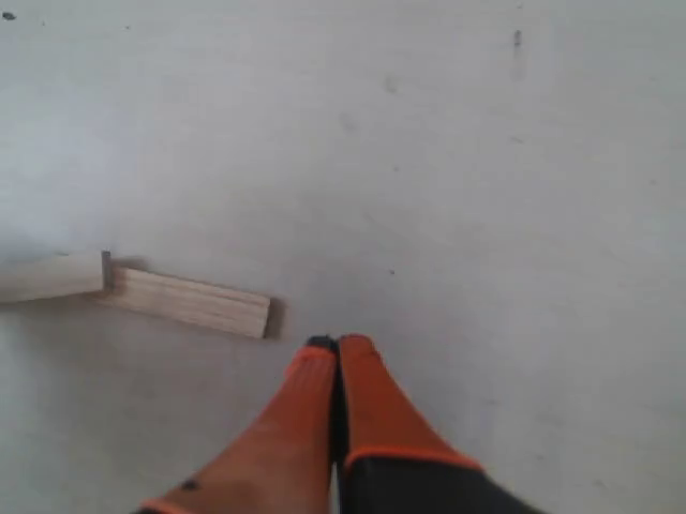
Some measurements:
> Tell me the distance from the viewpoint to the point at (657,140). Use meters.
0.219 meters
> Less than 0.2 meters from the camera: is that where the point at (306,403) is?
yes
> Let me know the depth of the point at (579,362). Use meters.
0.208 meters
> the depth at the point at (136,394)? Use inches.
9.5 inches
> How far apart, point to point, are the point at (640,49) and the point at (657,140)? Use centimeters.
4.2 centimeters
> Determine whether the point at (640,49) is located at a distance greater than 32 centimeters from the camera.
no
